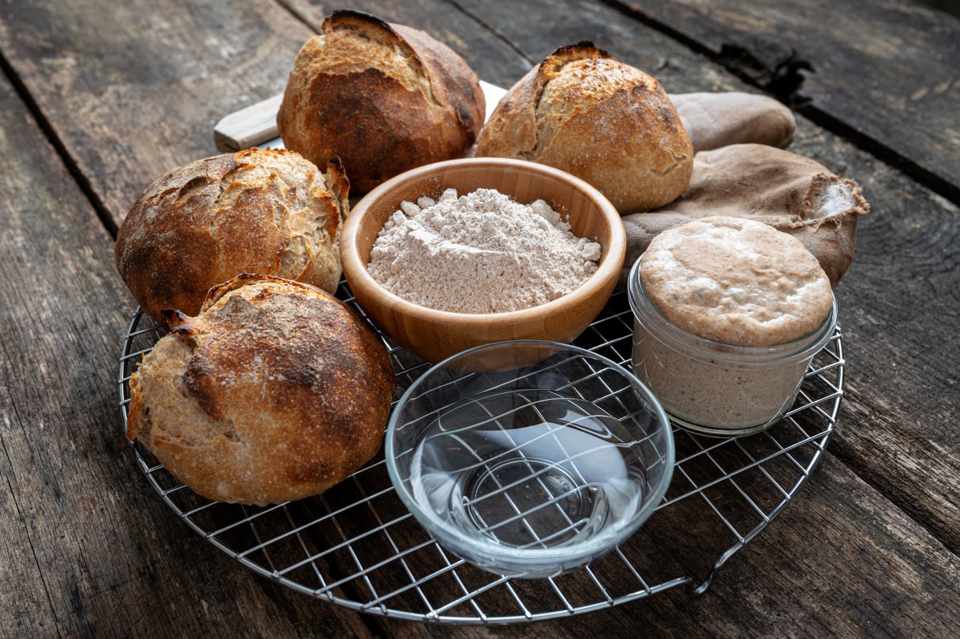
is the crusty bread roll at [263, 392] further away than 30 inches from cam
No
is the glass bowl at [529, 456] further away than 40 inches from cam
No
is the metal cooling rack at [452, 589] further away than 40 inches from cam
No
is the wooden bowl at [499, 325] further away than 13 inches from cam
Yes
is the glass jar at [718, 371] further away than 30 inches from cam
No
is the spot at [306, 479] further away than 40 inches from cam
No
